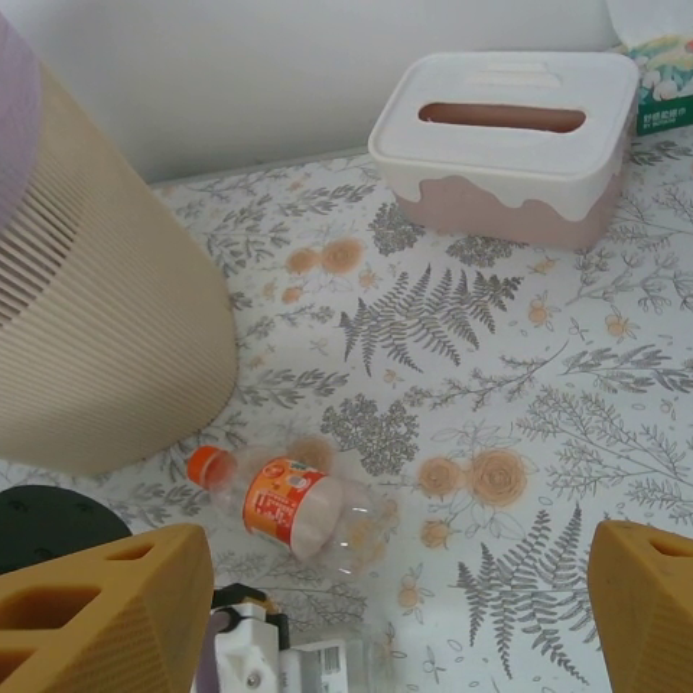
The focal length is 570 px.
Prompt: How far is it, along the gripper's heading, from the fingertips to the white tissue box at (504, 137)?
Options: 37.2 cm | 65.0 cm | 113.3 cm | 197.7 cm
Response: 37.2 cm

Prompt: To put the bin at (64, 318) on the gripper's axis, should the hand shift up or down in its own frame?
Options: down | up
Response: down

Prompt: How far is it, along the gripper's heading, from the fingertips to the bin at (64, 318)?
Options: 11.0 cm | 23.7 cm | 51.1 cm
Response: 23.7 cm

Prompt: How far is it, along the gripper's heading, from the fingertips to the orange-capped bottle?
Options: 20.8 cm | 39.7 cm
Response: 20.8 cm

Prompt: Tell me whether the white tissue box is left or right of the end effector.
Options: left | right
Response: right

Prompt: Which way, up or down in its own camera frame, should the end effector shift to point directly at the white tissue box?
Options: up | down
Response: up

